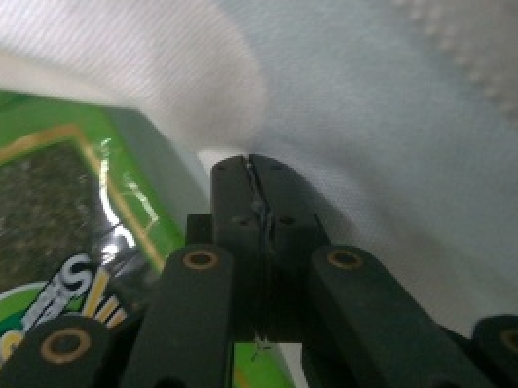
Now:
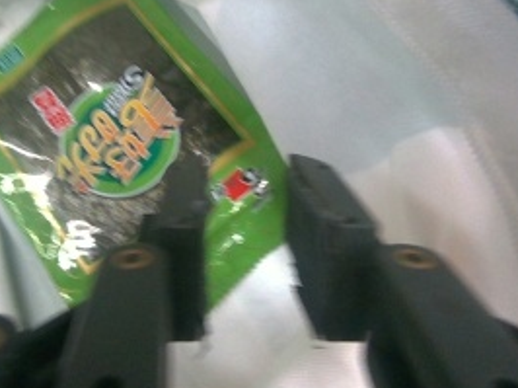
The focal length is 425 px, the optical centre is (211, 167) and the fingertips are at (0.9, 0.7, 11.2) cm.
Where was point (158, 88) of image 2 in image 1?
[114, 294]
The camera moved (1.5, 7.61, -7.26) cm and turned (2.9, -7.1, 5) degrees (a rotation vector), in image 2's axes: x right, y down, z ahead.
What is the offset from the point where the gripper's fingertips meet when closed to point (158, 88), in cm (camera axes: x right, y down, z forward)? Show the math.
Same point in image 1: (114, 294)
Lens distortion: small
Corrected for the turn = (114, 294) rotated by (-2.9, 7.1, -5) degrees = (179, 321)
Disparity in y = 321 − 88 = 233 px
Pixels from centre = 321 − 167 = 154 px
Depth = (focal length × move down − pixels from centre × move ahead) / disparity = (425 × 7.61 − 154 × (-7.26)) / 233 = (3234.25 − (-1118.04)) / 233 = 4352.29 / 233 = 18.7 cm
Right of the camera = (x − centre x) × depth / focal length = (158 − 211) × 18.7 / 425 = -2.3 cm
Down from the camera = (y − centre y) × depth / focal length = (88 − 167) × 18.7 / 425 = -3.5 cm
Offset = (right, down, depth) − fingertips = (-2.3, -3.5, 18.7) − (0.9, 0.7, 11.2) = (-3.2, -4.2, 7.5) cm
Is that point where the fingertips would close? no
